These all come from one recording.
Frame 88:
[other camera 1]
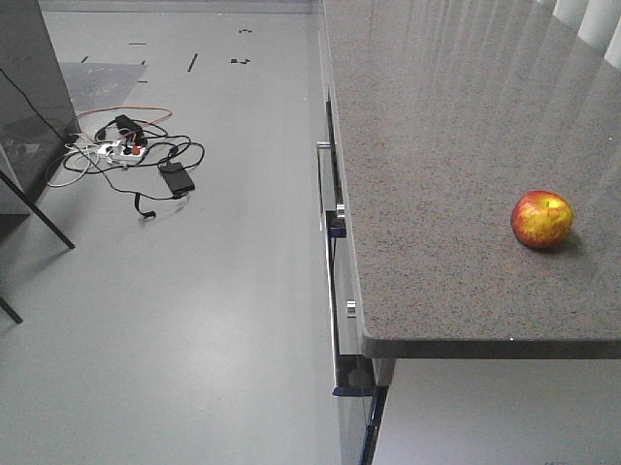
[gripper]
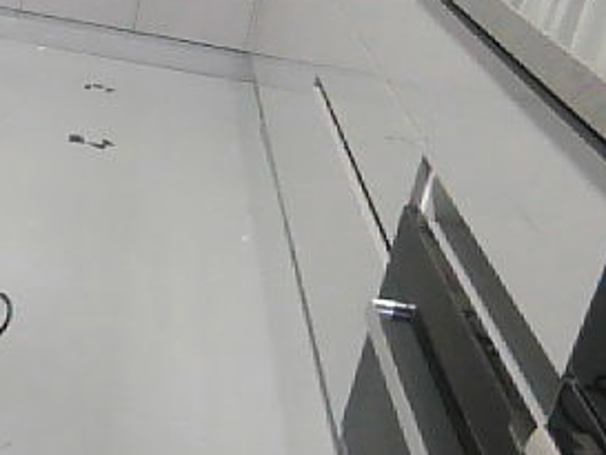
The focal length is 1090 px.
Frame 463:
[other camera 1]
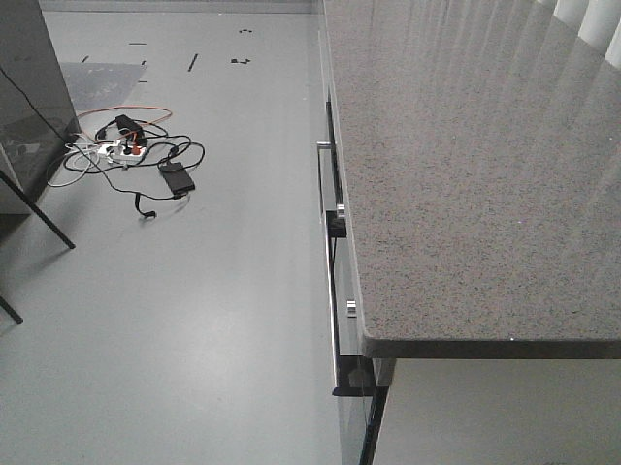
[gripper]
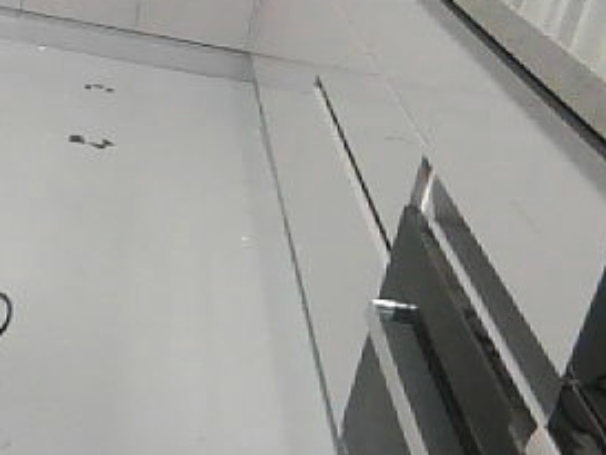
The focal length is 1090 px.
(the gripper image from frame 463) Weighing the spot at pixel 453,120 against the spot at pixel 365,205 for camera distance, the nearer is the spot at pixel 453,120.
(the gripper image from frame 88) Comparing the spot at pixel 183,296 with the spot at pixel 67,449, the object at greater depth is the spot at pixel 183,296.
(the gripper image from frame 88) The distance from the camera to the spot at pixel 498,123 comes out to 123 centimetres.
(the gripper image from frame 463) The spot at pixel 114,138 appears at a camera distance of 311 centimetres.
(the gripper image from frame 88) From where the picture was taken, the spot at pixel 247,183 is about 301 centimetres away.
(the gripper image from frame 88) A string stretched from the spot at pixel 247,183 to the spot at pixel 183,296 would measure 78 centimetres.
